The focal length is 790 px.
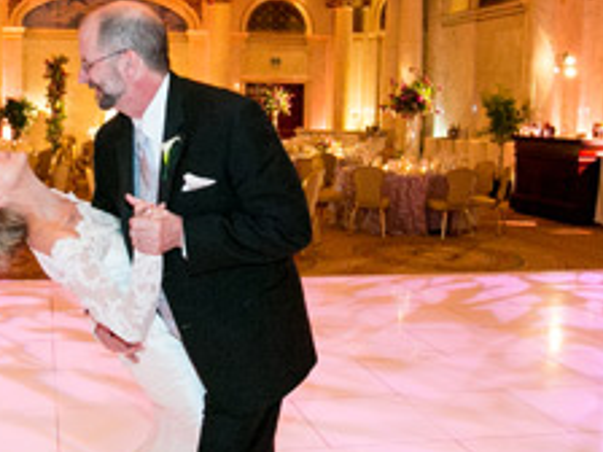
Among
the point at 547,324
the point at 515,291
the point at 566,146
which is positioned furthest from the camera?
the point at 566,146

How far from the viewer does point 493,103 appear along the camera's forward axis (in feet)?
43.7

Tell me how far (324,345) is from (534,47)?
9.96 m

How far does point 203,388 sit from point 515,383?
306 centimetres

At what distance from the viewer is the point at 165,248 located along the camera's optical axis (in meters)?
1.51

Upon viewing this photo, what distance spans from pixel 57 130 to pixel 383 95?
11436 millimetres

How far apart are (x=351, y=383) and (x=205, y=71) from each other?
1790 cm

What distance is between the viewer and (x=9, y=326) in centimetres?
504

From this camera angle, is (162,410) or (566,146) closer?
(162,410)

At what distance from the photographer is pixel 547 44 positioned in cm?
1353

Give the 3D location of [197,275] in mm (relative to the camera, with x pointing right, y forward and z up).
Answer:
(-228, 1668, -106)

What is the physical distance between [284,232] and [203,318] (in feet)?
0.86

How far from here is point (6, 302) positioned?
18.7ft

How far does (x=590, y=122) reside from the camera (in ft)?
45.6

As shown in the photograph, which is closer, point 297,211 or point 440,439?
point 297,211

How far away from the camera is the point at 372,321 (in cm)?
569

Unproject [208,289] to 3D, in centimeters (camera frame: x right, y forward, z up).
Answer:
(-21, 167, -13)

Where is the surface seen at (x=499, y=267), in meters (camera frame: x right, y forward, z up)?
(1.84, 8.22, -0.39)

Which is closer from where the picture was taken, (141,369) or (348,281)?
(141,369)

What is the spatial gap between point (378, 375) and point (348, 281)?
2618mm

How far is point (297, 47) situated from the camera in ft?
75.5

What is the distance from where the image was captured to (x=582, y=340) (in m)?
5.49

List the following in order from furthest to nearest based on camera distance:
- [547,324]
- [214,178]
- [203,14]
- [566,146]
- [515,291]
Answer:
[203,14]
[566,146]
[515,291]
[547,324]
[214,178]
